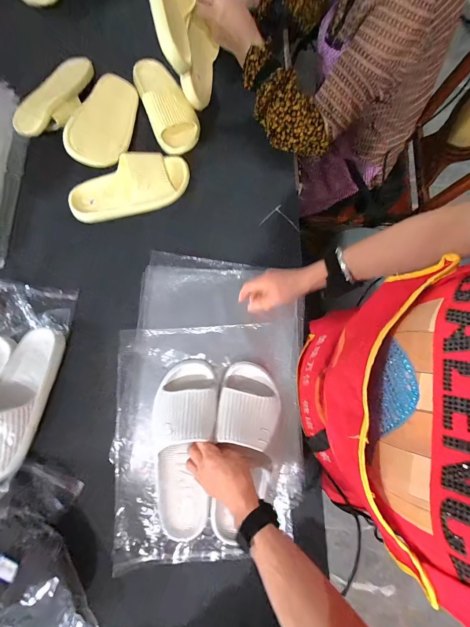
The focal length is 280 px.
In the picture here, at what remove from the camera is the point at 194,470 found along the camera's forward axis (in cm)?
42.0

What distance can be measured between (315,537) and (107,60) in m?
1.383

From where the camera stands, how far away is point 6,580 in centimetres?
37.4

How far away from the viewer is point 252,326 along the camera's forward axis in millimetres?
534

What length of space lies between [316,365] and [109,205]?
0.521 meters

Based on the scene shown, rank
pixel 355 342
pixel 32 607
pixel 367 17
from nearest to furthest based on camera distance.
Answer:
pixel 355 342 < pixel 32 607 < pixel 367 17

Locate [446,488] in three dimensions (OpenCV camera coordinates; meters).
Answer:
(0.116, 0.096, 0.151)

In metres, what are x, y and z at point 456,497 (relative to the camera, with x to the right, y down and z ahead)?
(0.119, 0.098, 0.147)

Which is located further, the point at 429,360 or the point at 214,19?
the point at 214,19

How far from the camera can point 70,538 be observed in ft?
1.400

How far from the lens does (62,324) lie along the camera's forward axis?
50.9cm

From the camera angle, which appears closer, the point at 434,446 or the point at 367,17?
the point at 434,446

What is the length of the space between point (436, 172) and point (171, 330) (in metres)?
0.993

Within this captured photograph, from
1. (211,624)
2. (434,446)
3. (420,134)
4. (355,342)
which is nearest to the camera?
(434,446)

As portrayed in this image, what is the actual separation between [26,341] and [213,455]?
0.405 metres

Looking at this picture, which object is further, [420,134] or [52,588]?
[420,134]

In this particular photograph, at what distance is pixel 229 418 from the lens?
44.1cm

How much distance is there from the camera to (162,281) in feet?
1.763

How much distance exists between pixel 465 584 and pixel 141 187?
66.7 cm

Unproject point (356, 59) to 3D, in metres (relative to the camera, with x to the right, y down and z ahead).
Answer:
(0.222, -0.465, 0.504)

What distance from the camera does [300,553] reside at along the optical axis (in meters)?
0.316

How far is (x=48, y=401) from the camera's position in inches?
18.75

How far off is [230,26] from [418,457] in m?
0.774
